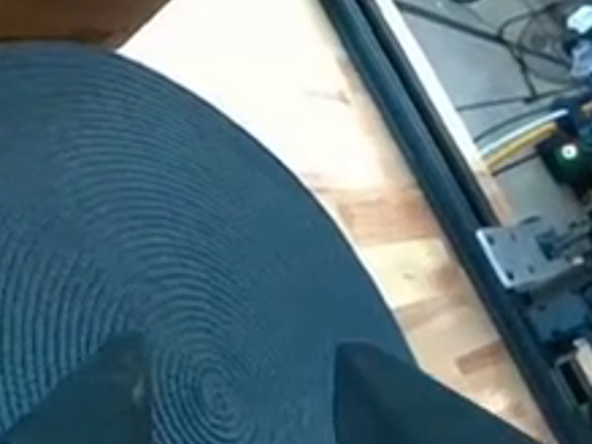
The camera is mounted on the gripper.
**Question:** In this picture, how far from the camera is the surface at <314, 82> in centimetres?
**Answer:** 65.4 centimeters.

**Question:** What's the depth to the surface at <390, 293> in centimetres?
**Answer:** The camera is 57.6 centimeters from the surface at <390, 293>.

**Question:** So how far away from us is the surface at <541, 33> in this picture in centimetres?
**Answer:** It's roughly 503.2 centimeters from the lens.

